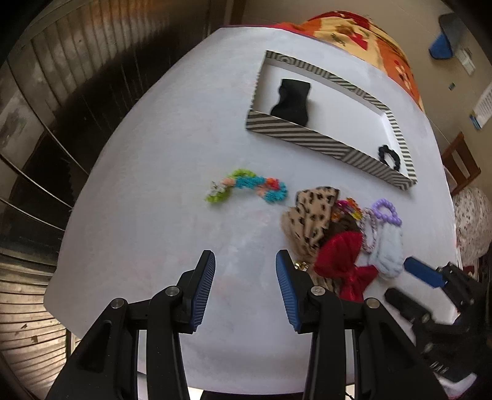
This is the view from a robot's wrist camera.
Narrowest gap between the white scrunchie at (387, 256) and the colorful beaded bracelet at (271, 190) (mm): 129
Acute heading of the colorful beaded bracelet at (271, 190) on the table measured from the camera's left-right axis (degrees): 5
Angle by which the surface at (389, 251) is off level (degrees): 16
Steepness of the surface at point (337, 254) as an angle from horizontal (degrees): 15
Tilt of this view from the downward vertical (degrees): 23
